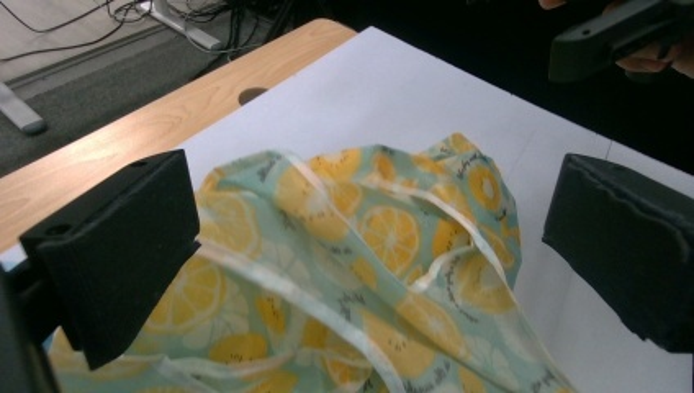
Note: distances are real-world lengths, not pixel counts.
1. Report the point-to-point distance between the spot at pixel (254, 300) and the spot at pixel (107, 310). No need to be exact. Tell me briefly.
Somewhere around 0.15 m.
2. How do the spot at pixel (393, 41) and the spot at pixel (465, 256) compare, which is closer to the camera? Tell me briefly.
The spot at pixel (465, 256).
3. which is deeper the spot at pixel (107, 310) or the spot at pixel (621, 161)
Tell me briefly.
The spot at pixel (621, 161), I'd say.
4. Okay, the spot at pixel (616, 208) versus the spot at pixel (591, 362): which one's closer to the camera? Tell me briefly.
I'd say the spot at pixel (616, 208).
5. At what distance from the camera does the spot at pixel (254, 300) appear? No need to be exact. Tell me briefly.
The camera is 0.21 m from the spot at pixel (254, 300).
6. How far is it from the spot at pixel (621, 161) over to the spot at pixel (616, 208)? No need to be exact. Tell me briefly.
Best guess: 0.49 m.
7. Can you estimate how far the spot at pixel (591, 362) is from the spot at pixel (393, 41)? No need to be exact. Tell me briefly.
roughly 0.48 m
